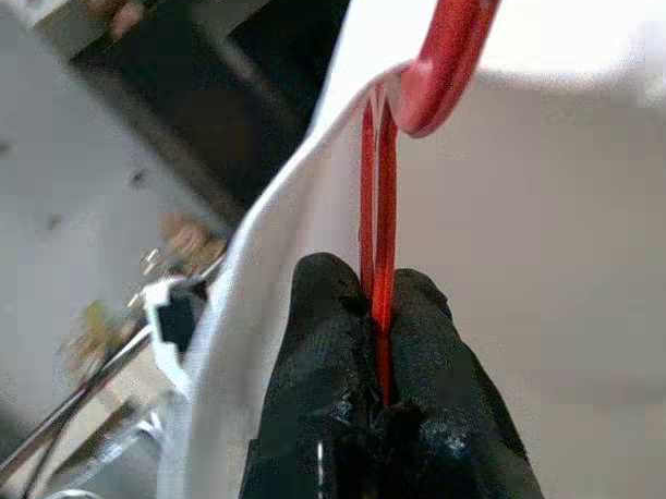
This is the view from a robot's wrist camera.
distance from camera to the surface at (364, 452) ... 5.7 cm
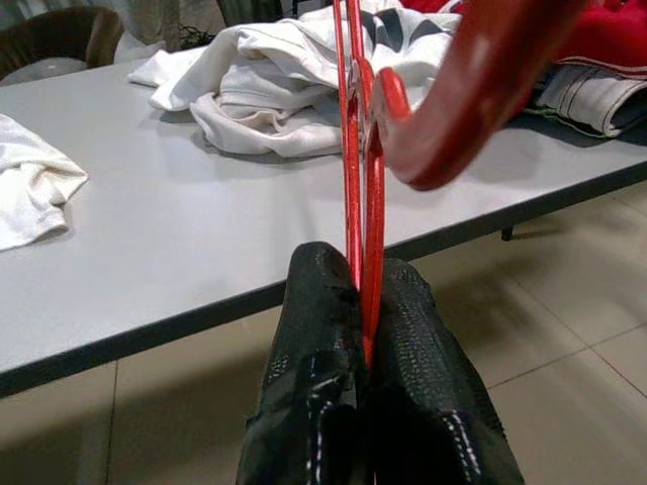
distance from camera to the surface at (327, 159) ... 31.0 cm
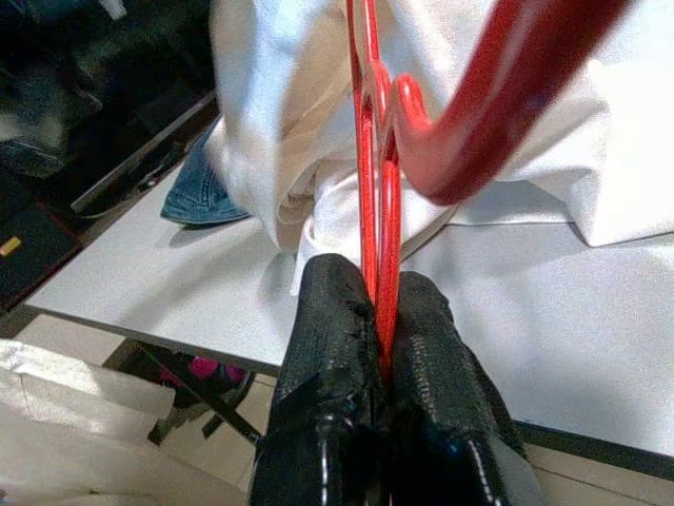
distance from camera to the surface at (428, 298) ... 7.8 cm
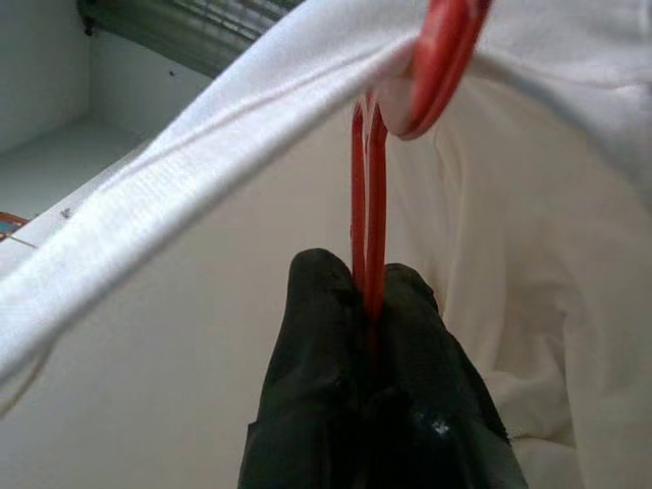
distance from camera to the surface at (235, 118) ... 7.2 cm
